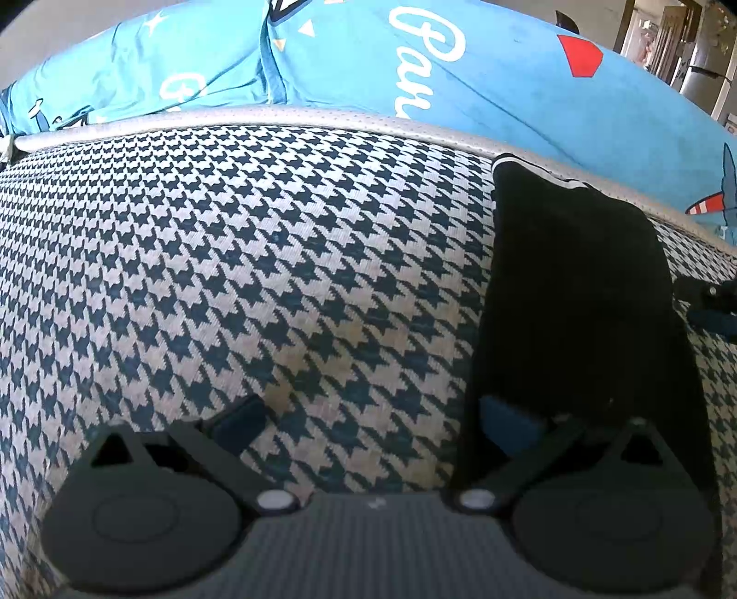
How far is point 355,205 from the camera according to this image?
23.0 centimetres

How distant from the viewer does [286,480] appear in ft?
0.420

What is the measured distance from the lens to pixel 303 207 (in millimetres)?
225

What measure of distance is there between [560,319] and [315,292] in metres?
0.137

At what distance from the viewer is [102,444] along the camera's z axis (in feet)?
0.215

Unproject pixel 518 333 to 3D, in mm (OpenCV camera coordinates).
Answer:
(75, 8, 170)

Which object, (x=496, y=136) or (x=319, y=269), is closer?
(x=319, y=269)

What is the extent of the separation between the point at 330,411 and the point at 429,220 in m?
0.147

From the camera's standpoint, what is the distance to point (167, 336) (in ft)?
0.525

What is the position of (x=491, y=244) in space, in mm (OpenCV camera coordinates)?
(76, -49, 217)

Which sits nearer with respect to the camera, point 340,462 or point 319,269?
point 340,462

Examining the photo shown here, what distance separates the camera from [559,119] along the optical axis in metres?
0.299

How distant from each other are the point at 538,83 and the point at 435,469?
381 millimetres

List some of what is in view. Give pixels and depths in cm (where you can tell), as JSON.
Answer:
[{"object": "blue blanket", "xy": [461, 92], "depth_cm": 30.2}, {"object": "houndstooth cushion", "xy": [277, 277], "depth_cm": 18.8}, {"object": "black garment", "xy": [576, 295]}]

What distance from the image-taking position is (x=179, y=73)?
30.1cm

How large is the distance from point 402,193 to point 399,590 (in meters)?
0.243

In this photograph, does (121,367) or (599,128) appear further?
(599,128)

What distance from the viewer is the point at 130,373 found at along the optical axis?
145 millimetres
